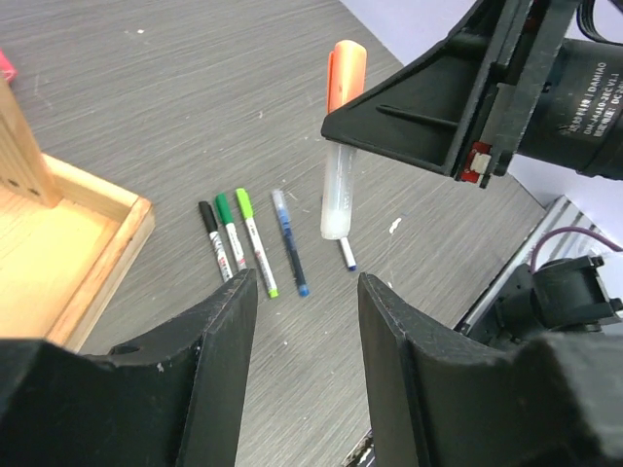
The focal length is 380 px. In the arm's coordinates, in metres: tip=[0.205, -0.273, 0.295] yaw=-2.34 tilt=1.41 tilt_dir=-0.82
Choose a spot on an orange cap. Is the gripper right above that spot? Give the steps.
Orange cap: at (347, 58)
Spot straight below the gripper: (220, 383)
Offset right in the image ≈ 0.020 m
Offset up in the image ≈ 0.136 m
Image right, in the arm's axes = (cos(yaw), sin(yaw)) = (cos(-2.34), sin(-2.34)) = (-0.696, -0.718)
Image up, in the arm's axes = (-sin(yaw), cos(yaw)) = (0.718, -0.696)
Move = offset right × image right + offset up × image up = 0.020 × (-0.696, -0.718) + 0.136 × (0.718, -0.696) = (0.084, -0.109) m
Target = tip + move = (0.205, -0.273) + (0.084, -0.109) = (0.289, -0.382) m
Distance to move = √(0.084² + (-0.109)²) = 0.138 m
Lined up (within 0.02 m)? 0.138 ≥ 0.02, so no
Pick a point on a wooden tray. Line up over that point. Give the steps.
Wooden tray: at (74, 231)
Spot straight below the gripper: (220, 383)
Offset right in the image ≈ -0.168 m
Offset up in the image ≈ 0.137 m
Image right, in the arm's axes = (cos(yaw), sin(yaw)) = (cos(-2.34), sin(-2.34)) = (-0.696, -0.718)
Image up, in the arm's axes = (-sin(yaw), cos(yaw)) = (0.718, -0.696)
Move = offset right × image right + offset up × image up = -0.168 × (-0.696, -0.718) + 0.137 × (0.718, -0.696) = (0.215, 0.025) m
Target = tip + move = (0.205, -0.273) + (0.215, 0.025) = (0.420, -0.248) m
Distance to move = √(0.215² + 0.025²) = 0.216 m
Already lined up (within 0.02 m)? 0.216 ≥ 0.02, so no
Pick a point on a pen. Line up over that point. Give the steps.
Pen: at (240, 194)
Spot straight below the gripper: (220, 383)
Offset right in the image ≈ -0.004 m
Offset up in the image ≈ 0.216 m
Image right, in the arm's axes = (cos(yaw), sin(yaw)) = (cos(-2.34), sin(-2.34)) = (-0.696, -0.718)
Image up, in the arm's axes = (-sin(yaw), cos(yaw)) = (0.718, -0.696)
Move = offset right × image right + offset up × image up = -0.004 × (-0.696, -0.718) + 0.216 × (0.718, -0.696) = (0.158, -0.147) m
Target = tip + move = (0.205, -0.273) + (0.158, -0.147) = (0.363, -0.420) m
Distance to move = √(0.158² + (-0.147)²) = 0.216 m
Already lined up (within 0.02 m)? 0.216 ≥ 0.02, so no
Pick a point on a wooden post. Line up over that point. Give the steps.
Wooden post: at (24, 172)
Spot straight below the gripper: (220, 383)
Offset right in the image ≈ -0.203 m
Offset up in the image ≈ 0.157 m
Image right, in the arm's axes = (cos(yaw), sin(yaw)) = (cos(-2.34), sin(-2.34)) = (-0.696, -0.718)
Image up, in the arm's axes = (-sin(yaw), cos(yaw)) = (0.718, -0.696)
Move = offset right × image right + offset up × image up = -0.203 × (-0.696, -0.718) + 0.157 × (0.718, -0.696) = (0.254, 0.036) m
Target = tip + move = (0.205, -0.273) + (0.254, 0.036) = (0.459, -0.237) m
Distance to move = √(0.254² + 0.036²) = 0.257 m
Already lined up (within 0.02 m)? 0.257 ≥ 0.02, so no
